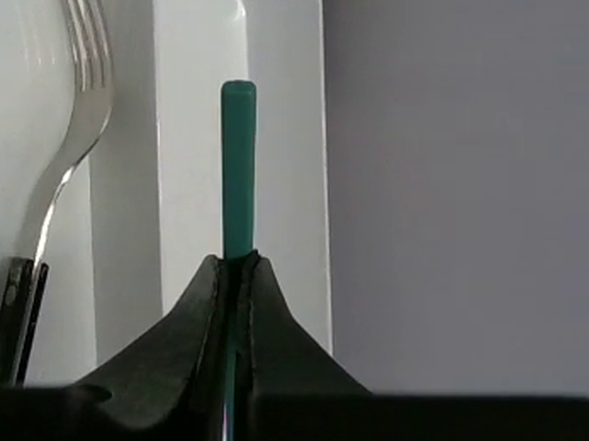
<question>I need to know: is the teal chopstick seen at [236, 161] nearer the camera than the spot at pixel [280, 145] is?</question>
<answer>yes</answer>
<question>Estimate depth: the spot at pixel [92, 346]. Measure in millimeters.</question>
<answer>Its depth is about 239 millimeters.</answer>
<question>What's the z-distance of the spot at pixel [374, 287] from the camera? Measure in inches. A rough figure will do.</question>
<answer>Close to 16 inches.</answer>
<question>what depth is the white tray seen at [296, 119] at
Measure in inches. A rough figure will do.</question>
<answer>Maybe 12 inches.</answer>
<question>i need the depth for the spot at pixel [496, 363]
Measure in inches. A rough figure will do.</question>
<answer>It's about 15 inches away.</answer>
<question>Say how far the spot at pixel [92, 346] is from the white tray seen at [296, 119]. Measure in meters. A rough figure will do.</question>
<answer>I'd say 0.13 meters.</answer>
